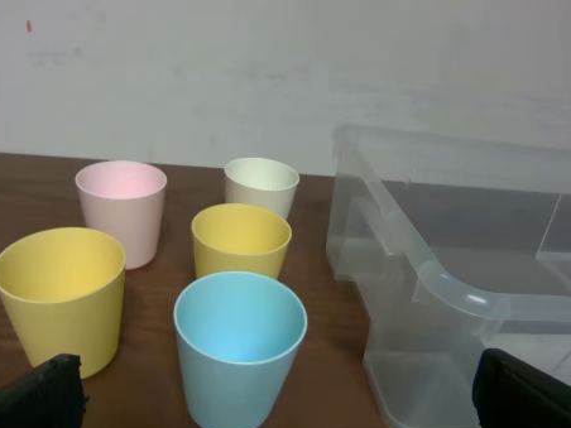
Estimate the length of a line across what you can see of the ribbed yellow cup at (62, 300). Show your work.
Actual size ≈ 6.7 cm
Endpoints: (2, 295), (121, 305)
Apparent size = √((121 - 2)² + (305 - 295)²) = 119 px
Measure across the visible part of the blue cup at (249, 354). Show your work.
Actual size ≈ 6.2 cm
Endpoints: (180, 354), (294, 354)
Apparent size = 294 - 180 = 114 px
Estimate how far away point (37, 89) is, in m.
0.52
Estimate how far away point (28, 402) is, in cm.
7.5
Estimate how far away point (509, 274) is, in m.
0.47
